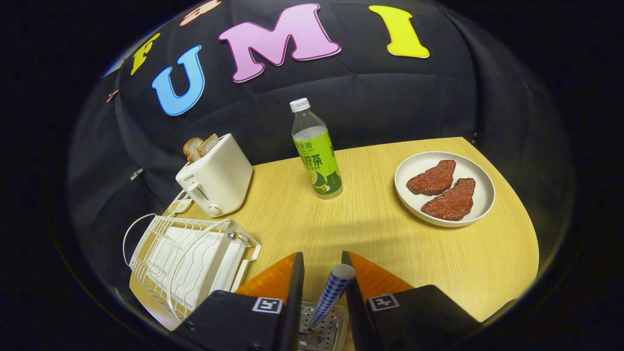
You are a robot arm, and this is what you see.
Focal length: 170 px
Distance of the surface at (366, 298) relative to the surface at (270, 257) in inches? 9.0 inches
Find the depth of the surface at (270, 257). Answer in inches. 10.0 inches
Can you tell how far the surface at (224, 205) is from the camera in inches? 14.2 inches
